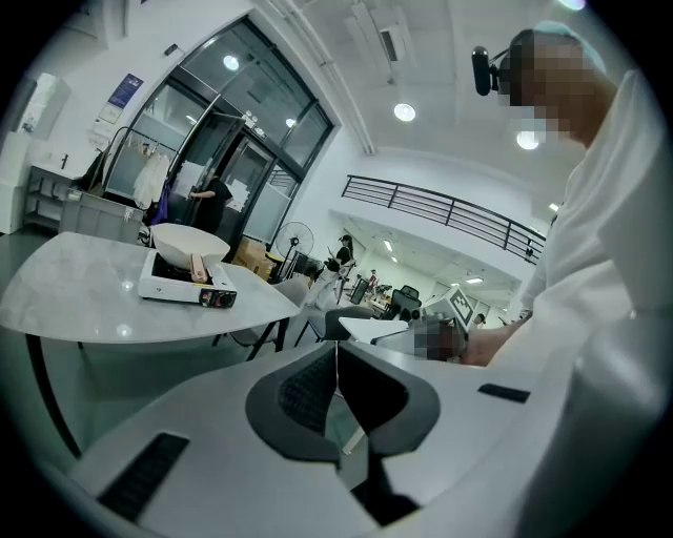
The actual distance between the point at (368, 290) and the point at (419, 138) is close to 17 ft.
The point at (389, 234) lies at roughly 15 ft from the camera.
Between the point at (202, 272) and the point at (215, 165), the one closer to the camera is the point at (202, 272).
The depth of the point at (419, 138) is 11 ft.
